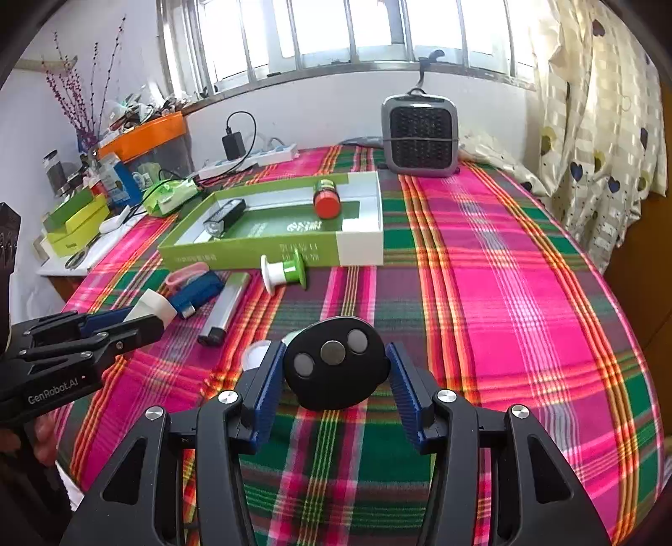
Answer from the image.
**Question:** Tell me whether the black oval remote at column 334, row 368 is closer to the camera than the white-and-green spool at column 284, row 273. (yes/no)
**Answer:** Yes.

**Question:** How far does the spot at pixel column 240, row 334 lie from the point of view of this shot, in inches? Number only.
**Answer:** 7.2

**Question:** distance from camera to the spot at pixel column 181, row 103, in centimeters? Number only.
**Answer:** 50.8

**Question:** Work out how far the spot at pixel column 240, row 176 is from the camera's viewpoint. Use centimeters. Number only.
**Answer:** 49.1

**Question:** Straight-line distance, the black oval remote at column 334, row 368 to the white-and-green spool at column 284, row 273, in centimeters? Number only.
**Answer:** 10.7

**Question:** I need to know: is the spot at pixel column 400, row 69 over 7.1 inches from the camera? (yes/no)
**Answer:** Yes.

